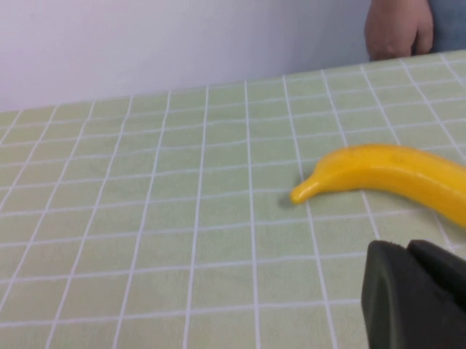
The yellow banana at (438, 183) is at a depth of 34.0cm.
